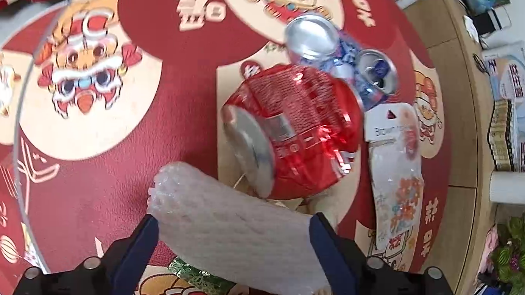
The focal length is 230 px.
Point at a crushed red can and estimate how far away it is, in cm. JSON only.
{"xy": [295, 129], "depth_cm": 15.7}
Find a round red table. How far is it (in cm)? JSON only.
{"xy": [166, 73], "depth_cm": 17.1}
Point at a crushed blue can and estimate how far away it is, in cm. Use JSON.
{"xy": [344, 57], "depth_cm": 19.8}
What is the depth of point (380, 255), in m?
0.23
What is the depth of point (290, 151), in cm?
15.1
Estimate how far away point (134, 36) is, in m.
0.16
